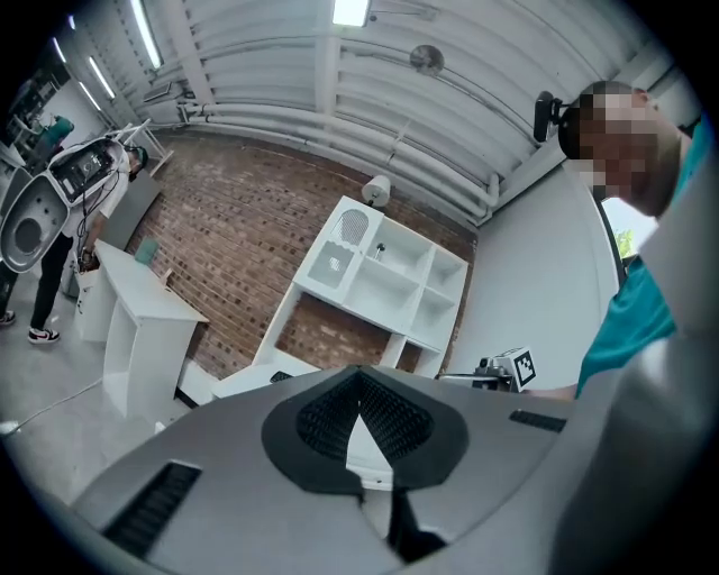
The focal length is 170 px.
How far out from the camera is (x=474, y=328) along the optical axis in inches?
46.04

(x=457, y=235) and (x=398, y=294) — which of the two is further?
(x=457, y=235)

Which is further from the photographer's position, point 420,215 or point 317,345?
point 420,215

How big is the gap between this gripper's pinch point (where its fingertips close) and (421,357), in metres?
1.191

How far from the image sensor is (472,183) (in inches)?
43.33

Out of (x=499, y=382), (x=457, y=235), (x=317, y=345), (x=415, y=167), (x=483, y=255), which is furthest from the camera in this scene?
(x=457, y=235)

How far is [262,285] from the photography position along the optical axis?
1.151 metres

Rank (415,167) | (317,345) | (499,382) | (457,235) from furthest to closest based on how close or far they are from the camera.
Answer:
(457,235)
(415,167)
(317,345)
(499,382)

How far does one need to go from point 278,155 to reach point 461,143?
1.769m

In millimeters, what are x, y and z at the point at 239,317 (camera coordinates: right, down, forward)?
(-855, 220, 1082)

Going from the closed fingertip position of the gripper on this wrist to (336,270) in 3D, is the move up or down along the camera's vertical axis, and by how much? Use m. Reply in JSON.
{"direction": "up", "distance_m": 0.148}

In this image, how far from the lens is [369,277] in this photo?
120.1cm

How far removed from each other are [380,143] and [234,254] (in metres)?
1.458

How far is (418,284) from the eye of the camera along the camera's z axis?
3.334 feet

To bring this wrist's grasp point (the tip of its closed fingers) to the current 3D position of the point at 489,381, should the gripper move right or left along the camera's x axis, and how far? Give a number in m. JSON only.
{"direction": "right", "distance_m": 0.196}

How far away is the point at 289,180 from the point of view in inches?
53.30

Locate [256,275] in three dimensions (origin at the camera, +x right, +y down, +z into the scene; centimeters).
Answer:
(-75.2, -8.5, 115.7)

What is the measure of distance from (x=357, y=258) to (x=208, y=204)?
1.537 meters

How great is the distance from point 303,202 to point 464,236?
1590 millimetres

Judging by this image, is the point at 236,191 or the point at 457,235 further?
the point at 457,235

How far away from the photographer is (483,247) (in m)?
1.434

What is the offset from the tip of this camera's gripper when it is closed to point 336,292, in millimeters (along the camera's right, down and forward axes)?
(-121, -24, 789)

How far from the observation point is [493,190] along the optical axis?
1.145 meters

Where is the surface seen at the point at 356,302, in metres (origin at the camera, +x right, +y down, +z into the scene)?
(-0.006, 0.106, 1.148)

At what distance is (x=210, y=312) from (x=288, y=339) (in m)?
0.656

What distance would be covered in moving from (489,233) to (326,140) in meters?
1.793

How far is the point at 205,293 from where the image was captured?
1.060 meters
